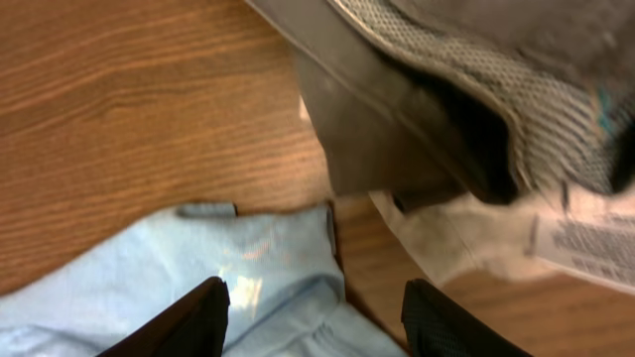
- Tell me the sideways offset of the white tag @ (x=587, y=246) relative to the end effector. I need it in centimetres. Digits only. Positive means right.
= +10.5
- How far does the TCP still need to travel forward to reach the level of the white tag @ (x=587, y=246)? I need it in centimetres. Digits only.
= 2.9
